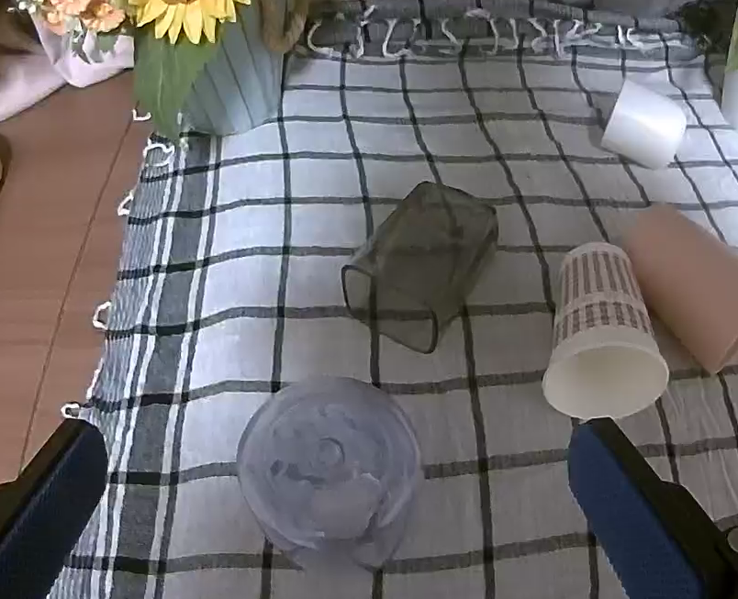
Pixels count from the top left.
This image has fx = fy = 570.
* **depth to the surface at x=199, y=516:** 29 centimetres
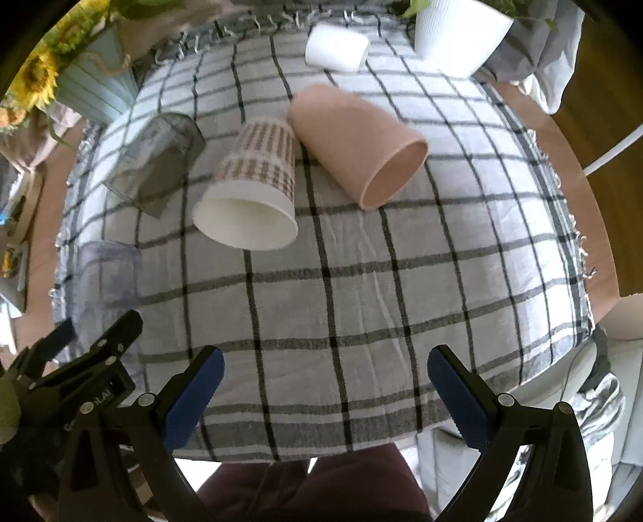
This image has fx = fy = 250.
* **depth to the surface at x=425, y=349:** 18 centimetres
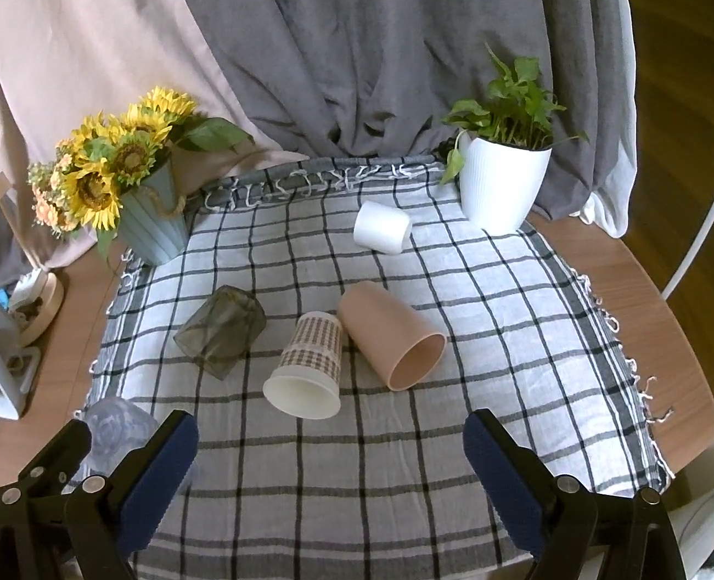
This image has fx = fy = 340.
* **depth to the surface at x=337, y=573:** 22 centimetres
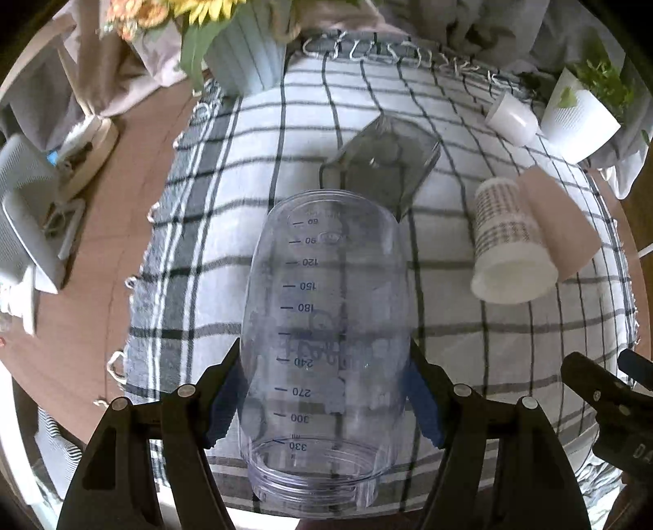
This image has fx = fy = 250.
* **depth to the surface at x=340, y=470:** 7 centimetres
